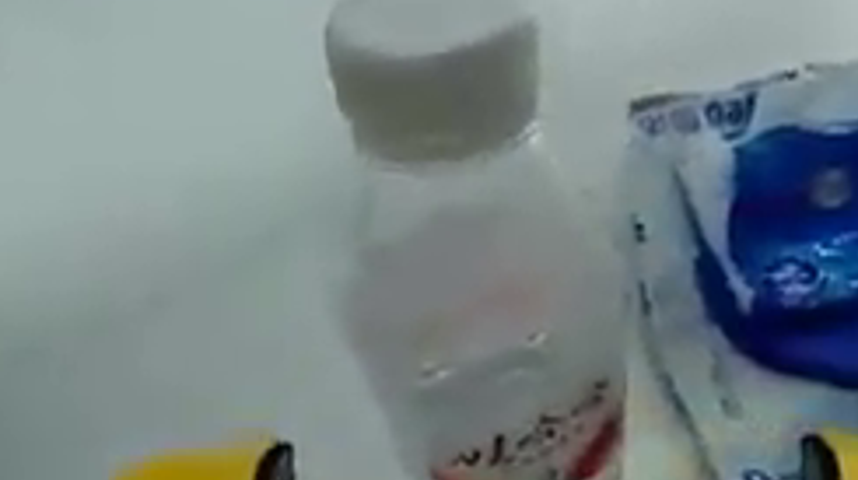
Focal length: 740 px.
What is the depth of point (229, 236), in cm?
32.8
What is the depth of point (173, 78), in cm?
44.9
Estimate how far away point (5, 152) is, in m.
0.402
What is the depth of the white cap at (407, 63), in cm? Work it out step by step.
Physical size: about 2.9 cm
Endpoints: (330, 63), (537, 63)
Size in pixels = 537 - 330 = 207 px
Distance from the camera = focal length * physical size / size in pixels = 740 * 2.9 / 207 = 10.4 cm
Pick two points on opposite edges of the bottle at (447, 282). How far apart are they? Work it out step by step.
Physical size: about 4.6 cm
Endpoints: (345, 316), (594, 234)
Size in pixels = sqrt((594 - 345)^2 + (316 - 234)^2) = 262 px
